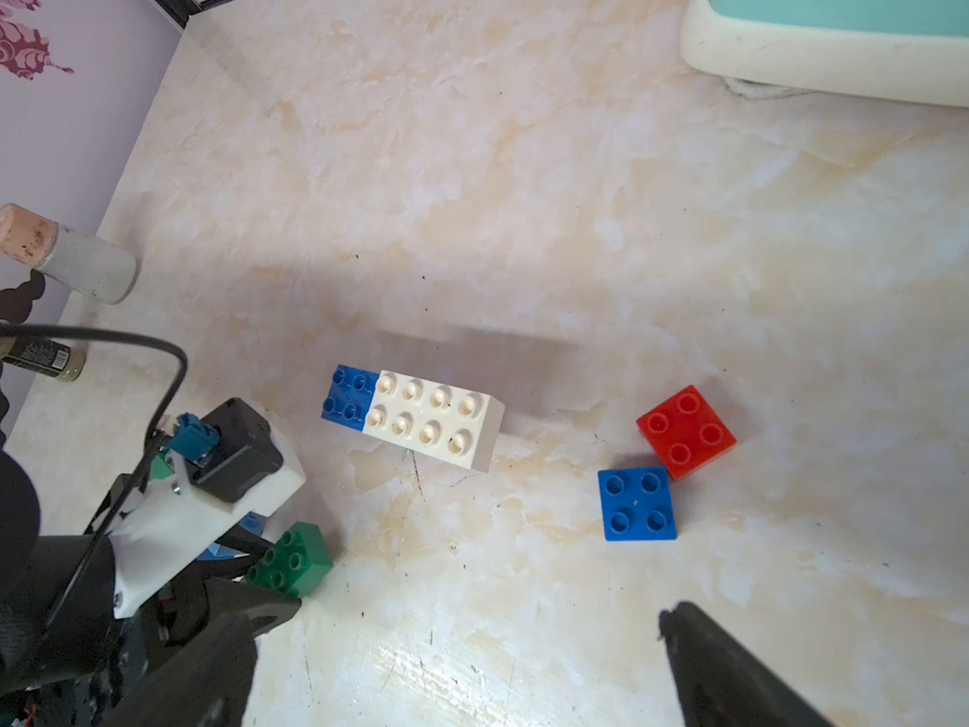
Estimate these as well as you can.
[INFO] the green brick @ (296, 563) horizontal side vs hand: left
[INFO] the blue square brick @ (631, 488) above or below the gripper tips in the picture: above
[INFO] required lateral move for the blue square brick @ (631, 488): right
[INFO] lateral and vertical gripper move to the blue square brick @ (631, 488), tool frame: 8.3 centimeters right; 5.4 centimeters down
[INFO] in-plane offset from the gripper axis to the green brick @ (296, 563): 10.7 centimeters left; 13.6 centimeters down
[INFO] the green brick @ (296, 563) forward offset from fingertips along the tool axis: 14.4 centimeters
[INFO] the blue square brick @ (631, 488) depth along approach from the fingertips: 11.5 centimeters
